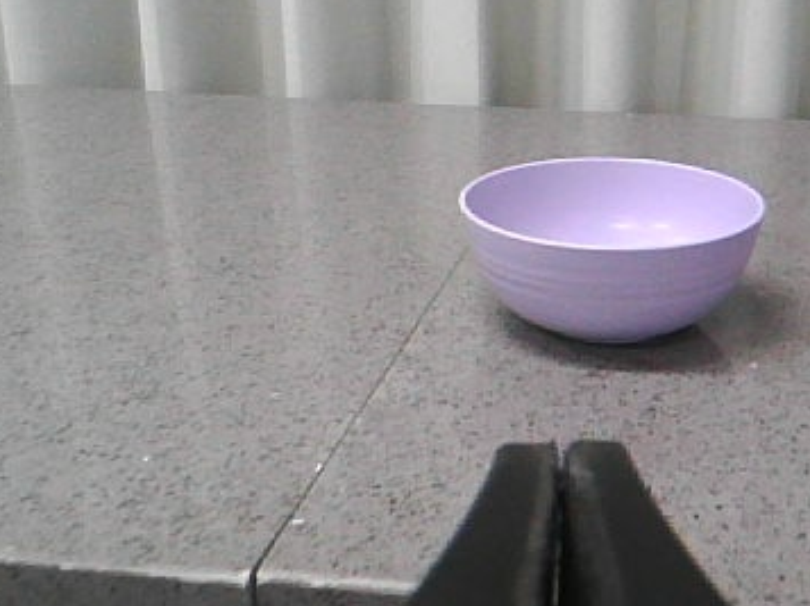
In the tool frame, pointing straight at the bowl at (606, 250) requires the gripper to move down.
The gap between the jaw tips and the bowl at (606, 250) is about 30.9 centimeters.
